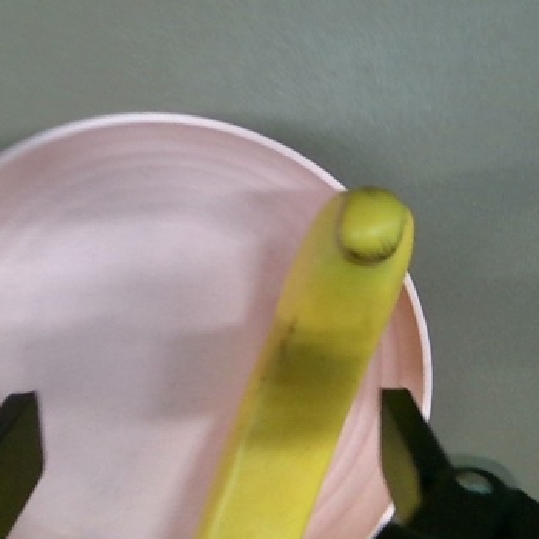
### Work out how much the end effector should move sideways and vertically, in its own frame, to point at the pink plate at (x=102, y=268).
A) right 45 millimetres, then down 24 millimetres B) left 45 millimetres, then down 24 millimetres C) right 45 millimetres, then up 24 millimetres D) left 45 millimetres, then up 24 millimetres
D

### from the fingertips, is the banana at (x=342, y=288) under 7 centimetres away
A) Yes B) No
A

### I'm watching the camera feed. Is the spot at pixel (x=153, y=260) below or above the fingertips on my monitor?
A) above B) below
A

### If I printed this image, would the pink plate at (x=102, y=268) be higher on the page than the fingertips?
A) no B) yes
B

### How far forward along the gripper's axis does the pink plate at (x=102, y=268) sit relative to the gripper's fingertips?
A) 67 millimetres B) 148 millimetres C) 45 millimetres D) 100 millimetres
A

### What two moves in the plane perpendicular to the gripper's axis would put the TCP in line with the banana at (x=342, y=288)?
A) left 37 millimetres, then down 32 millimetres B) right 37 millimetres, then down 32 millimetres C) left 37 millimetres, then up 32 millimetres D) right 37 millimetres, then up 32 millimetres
D

